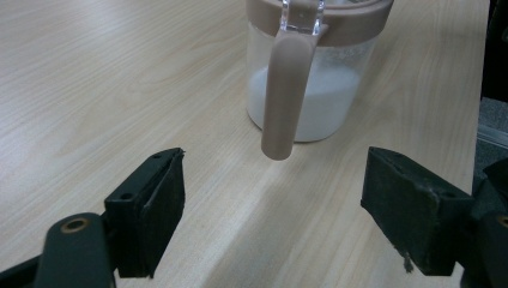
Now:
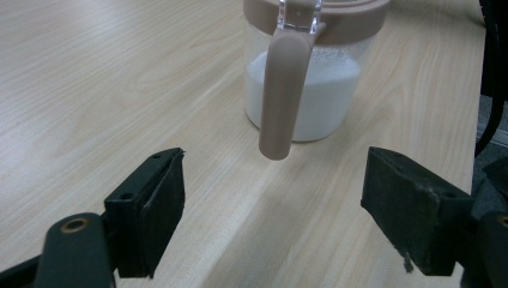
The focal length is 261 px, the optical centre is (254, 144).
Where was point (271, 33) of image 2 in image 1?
[273, 34]
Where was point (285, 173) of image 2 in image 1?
[287, 173]
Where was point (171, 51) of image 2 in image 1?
[174, 51]
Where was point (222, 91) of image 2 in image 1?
[224, 92]
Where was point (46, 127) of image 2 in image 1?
[49, 127]
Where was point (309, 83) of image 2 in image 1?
[311, 85]
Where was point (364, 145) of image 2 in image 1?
[365, 146]
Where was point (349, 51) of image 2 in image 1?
[350, 52]
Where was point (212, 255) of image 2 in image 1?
[215, 254]
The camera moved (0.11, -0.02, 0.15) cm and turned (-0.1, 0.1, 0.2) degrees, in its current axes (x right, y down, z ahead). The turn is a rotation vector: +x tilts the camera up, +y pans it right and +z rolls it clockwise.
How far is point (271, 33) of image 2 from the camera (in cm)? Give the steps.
Same point in image 1: (273, 34)
Lens distortion: small
Corrected for the turn = (273, 34) rotated by (0.1, -0.1, -0.2) degrees = (272, 33)
Shift in x = 272 - 271 = 1 px, too small to triangulate
Estimated depth ≈ 13.2 cm
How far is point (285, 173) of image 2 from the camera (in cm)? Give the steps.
Same point in image 1: (287, 173)
Lens distortion: small
Corrected for the turn = (287, 173) rotated by (0.1, -0.1, -0.2) degrees = (287, 172)
Shift in x = 287 - 285 = 2 px, too small to triangulate
Estimated depth ≈ 17.3 cm
